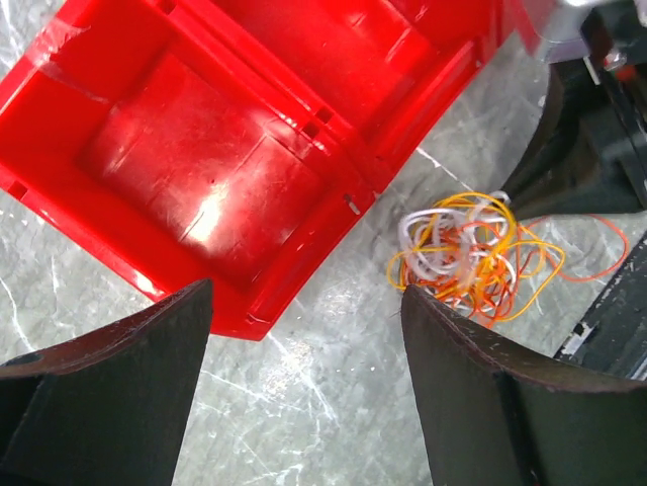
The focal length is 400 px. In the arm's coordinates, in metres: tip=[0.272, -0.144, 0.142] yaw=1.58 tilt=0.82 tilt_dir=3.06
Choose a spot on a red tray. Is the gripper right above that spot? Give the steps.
Red tray: at (198, 139)
Spot straight below the gripper: (298, 264)
Error right in the picture ≈ -0.066 m
Error up in the picture ≈ 0.080 m
Picture right, in the arm's axes = (cos(yaw), sin(yaw)) = (cos(1.58), sin(1.58)) = (-0.009, 1.000)
Picture up, in the arm's axes = (-sin(yaw), cos(yaw)) = (-1.000, -0.009)
Move = error right · picture right + error up · picture up = -0.066 · (-0.009, 1.000) + 0.080 · (-1.000, -0.009) = (-0.079, -0.067) m
New position = tip + move = (0.272, -0.144) + (-0.079, -0.067) = (0.193, -0.211) m
Length of the move = √((-0.079)² + (-0.067)²) = 0.104 m
Lined up (within 0.02 m)? 0.104 ≥ 0.02, so no
